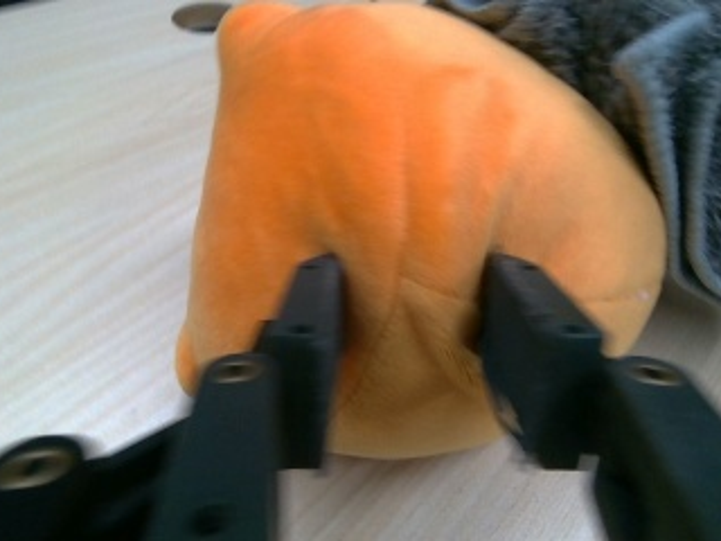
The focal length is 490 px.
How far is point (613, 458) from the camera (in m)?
0.066
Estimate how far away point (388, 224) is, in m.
0.092
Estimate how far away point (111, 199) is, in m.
0.220
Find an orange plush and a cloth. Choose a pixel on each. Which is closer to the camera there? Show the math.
Orange plush: pixel (408, 156), depth ≈ 9.2 cm
Cloth: pixel (679, 64), depth ≈ 11.4 cm
Depths: 9.2 < 11.4
Answer: orange plush
